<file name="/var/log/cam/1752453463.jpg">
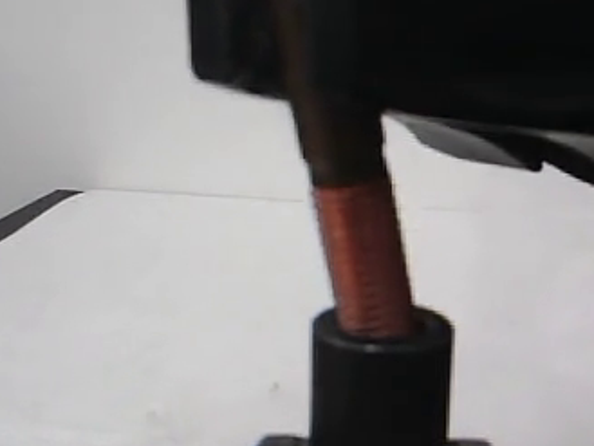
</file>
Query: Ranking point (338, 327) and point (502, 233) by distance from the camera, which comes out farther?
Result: point (502, 233)
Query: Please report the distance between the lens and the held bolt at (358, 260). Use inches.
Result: 3.9
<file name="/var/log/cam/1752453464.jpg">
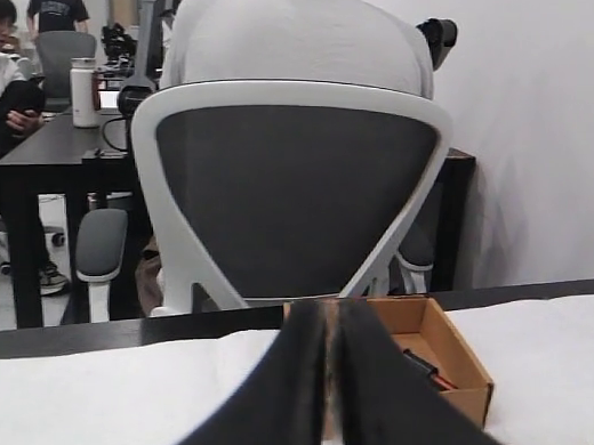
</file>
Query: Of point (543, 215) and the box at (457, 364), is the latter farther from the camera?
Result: No.
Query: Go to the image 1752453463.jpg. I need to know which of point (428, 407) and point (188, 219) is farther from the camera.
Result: point (188, 219)
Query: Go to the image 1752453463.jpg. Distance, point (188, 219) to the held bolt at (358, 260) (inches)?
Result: 27.7
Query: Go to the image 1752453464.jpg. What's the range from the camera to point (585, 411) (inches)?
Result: 18.8
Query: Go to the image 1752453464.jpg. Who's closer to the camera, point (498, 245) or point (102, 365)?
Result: point (102, 365)
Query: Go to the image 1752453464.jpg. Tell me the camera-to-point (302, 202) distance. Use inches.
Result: 30.2
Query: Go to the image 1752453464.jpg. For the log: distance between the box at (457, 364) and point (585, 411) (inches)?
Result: 4.3
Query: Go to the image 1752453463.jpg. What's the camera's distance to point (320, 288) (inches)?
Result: 25.0
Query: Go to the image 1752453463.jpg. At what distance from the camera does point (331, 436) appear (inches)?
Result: 4.1
